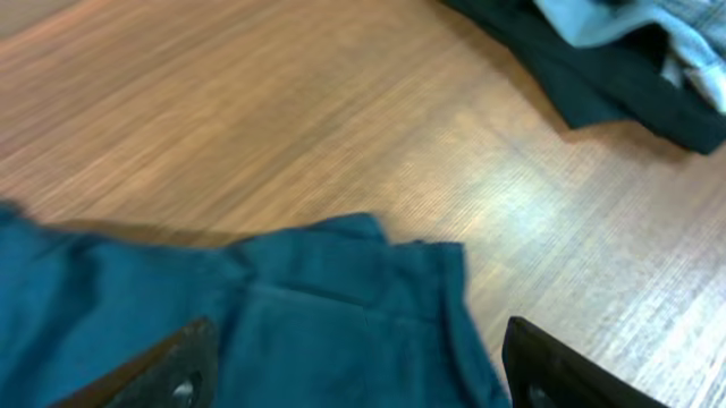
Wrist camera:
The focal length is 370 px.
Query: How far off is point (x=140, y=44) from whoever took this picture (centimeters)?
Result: About 28.4 cm.
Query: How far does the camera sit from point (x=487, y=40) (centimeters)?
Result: Looks like 30.4 cm.
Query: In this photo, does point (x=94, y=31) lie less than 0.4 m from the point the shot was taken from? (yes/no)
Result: Yes
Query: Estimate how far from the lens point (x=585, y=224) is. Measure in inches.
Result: It's about 9.7 in away.
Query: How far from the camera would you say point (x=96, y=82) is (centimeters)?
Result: Point (x=96, y=82) sits about 26.9 cm away.
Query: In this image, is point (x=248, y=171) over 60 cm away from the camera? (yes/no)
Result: No
